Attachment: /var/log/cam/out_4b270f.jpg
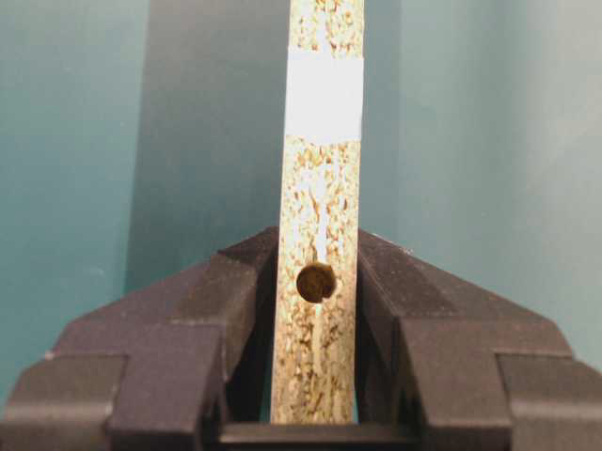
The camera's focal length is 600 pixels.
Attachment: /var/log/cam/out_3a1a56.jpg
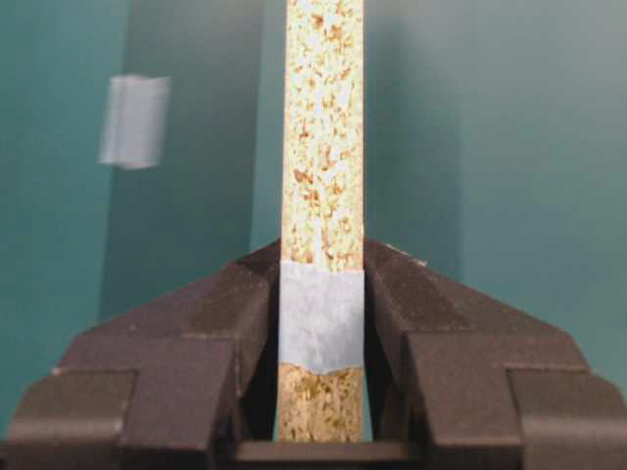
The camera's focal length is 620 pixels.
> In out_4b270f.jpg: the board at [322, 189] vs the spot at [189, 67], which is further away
the spot at [189, 67]
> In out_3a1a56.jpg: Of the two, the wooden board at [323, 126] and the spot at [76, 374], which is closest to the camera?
the spot at [76, 374]
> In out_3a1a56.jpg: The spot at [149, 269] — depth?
232 millimeters
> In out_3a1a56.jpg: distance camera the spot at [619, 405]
72 millimeters
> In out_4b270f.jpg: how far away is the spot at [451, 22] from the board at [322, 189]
79 millimeters
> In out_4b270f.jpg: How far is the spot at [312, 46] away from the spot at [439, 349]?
95 millimeters
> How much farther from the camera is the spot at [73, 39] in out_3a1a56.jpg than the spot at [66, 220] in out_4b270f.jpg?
78 millimeters
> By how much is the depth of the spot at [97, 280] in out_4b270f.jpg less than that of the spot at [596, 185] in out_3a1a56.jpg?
40 millimeters
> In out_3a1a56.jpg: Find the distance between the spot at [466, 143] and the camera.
217 millimeters
